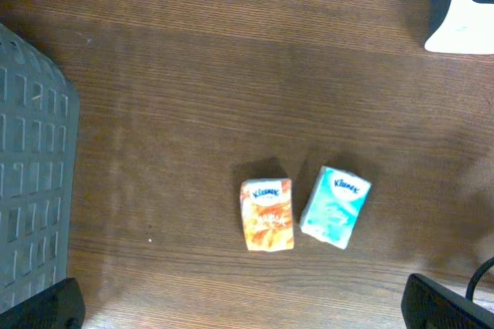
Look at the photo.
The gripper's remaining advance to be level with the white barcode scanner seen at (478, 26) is 26.6 cm.
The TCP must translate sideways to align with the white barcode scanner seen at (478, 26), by 22.1 cm right.
